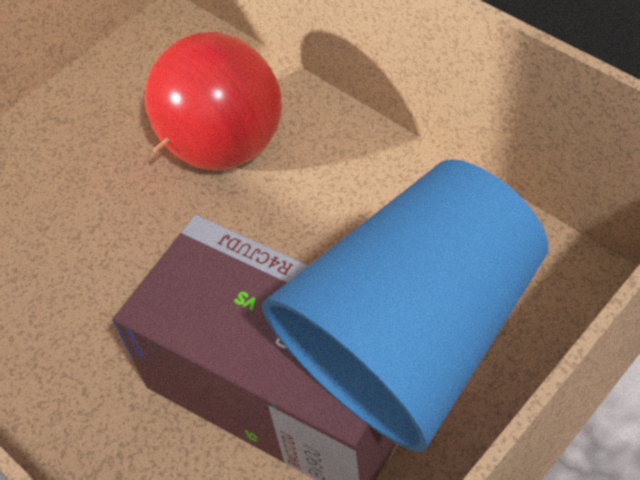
**What's the spatial distance between the cup at (412, 299) and the box at (238, 357)?**
Close to 4.3 in.

**Who's closer to the camera, the point at (119, 451) or the cup at (412, 299)?**
The cup at (412, 299), by the look of it.

**Could you estimate how far the box at (238, 357) is from the camera?**
It's about 15.9 in away.

**What's the distance from my viewpoint to the point at (594, 115)?**
17.5 in, roughly.

**How far does the camera sit from the point at (345, 222)?**
That's 20.8 in.

**Of the point at (255, 7) and the point at (508, 227), which lies nearer to the camera?**
I'd say the point at (508, 227).

**Tell me the distance between the point at (255, 7) and the point at (594, 115).**
Close to 9.5 in.

